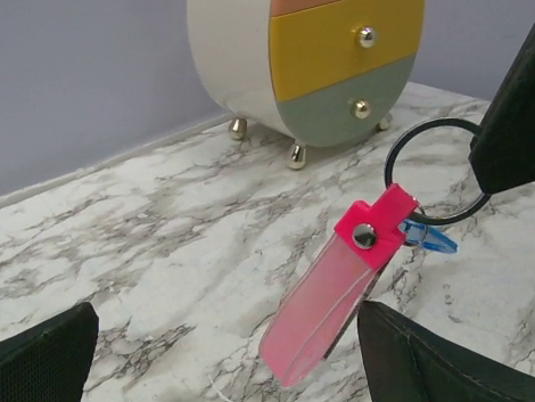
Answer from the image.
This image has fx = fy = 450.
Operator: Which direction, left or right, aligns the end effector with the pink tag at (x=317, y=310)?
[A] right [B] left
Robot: A
